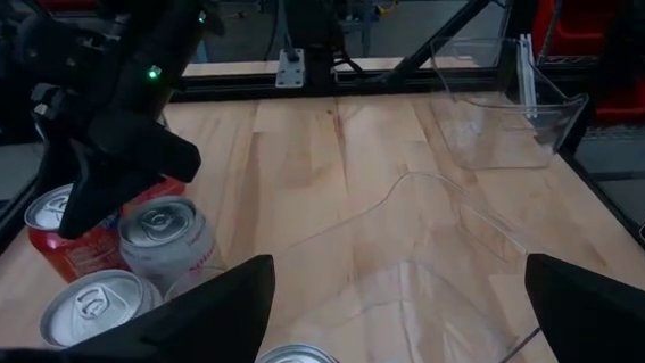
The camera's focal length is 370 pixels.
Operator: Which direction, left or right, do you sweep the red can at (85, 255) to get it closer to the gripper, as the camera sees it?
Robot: right
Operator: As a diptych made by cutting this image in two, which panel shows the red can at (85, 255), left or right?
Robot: left
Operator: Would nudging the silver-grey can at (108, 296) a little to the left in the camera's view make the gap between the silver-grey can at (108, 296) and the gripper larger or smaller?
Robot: larger
